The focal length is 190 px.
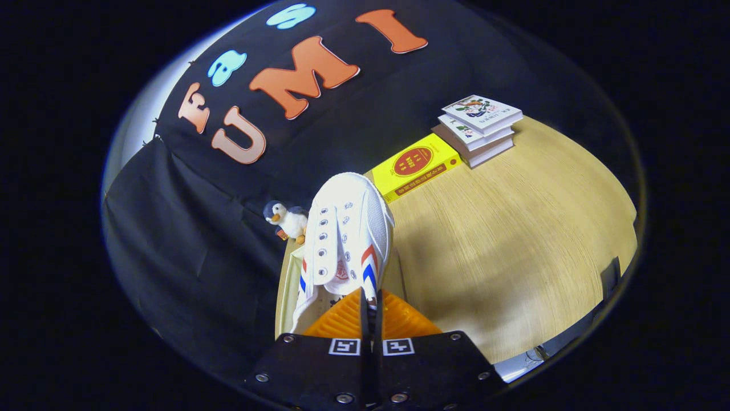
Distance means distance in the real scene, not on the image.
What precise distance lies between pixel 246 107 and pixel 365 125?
22.09 inches

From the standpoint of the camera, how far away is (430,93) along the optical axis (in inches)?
22.24

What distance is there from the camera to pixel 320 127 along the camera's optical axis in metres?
0.692

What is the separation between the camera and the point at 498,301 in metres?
0.223

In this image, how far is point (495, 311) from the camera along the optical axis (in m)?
0.213

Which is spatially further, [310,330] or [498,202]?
[498,202]

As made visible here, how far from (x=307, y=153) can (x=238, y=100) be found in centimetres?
47.7

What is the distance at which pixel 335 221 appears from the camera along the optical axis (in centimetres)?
16.6

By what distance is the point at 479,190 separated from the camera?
0.383 meters

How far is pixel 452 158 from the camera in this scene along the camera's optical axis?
45.7 cm

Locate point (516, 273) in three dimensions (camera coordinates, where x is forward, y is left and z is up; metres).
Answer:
(0.230, -0.245, -0.118)

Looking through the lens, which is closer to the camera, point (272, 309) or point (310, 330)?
point (310, 330)

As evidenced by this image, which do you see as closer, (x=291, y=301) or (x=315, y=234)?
(x=315, y=234)

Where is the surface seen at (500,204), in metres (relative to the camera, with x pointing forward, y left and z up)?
(0.330, -0.273, 0.022)

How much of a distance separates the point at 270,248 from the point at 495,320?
4.013 ft

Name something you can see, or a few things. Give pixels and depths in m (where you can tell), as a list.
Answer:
- wooden table (513, 240): 0.270 m
- yellow book (413, 165): 0.532 m
- white canvas shoe (348, 234)
- small penguin toy (285, 220): 0.702 m

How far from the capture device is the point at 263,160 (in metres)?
0.801

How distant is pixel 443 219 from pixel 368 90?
0.603 metres
